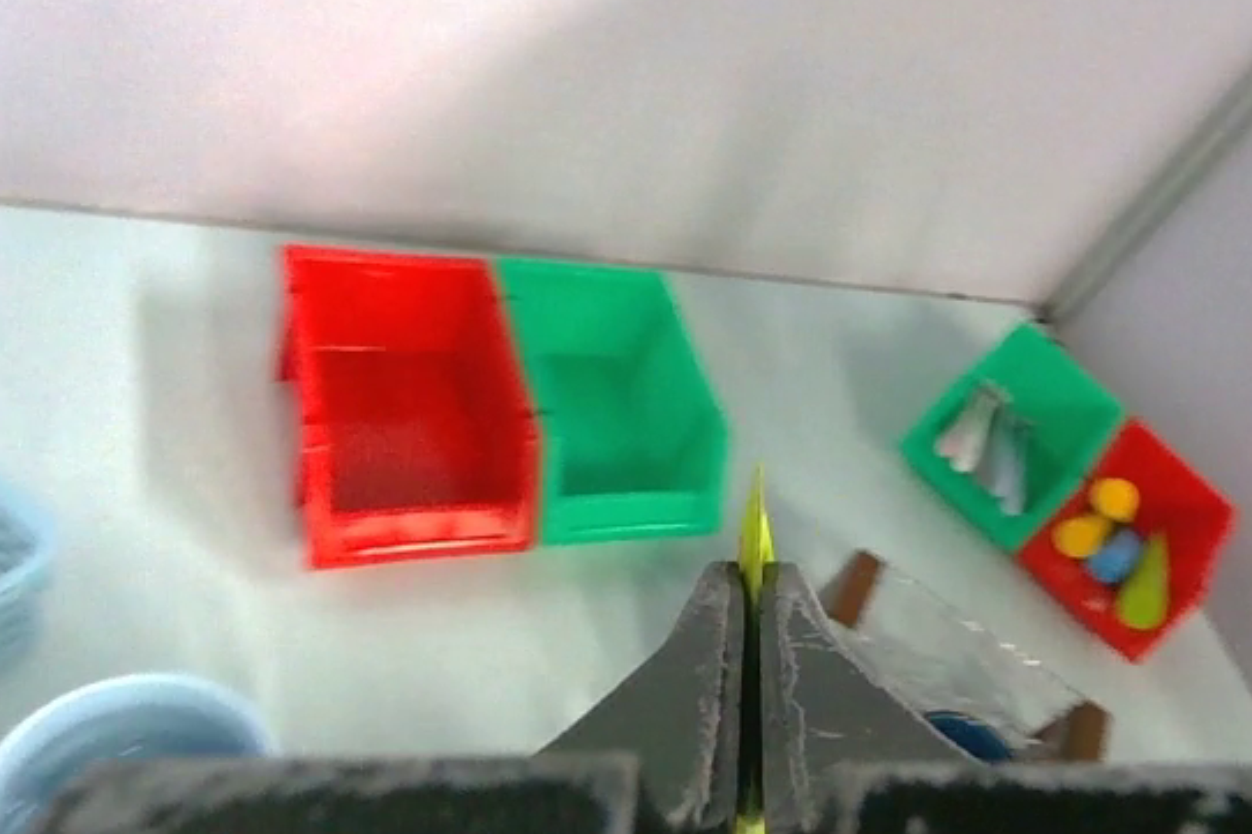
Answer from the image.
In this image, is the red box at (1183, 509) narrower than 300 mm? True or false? true
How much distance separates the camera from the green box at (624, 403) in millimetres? 701 mm
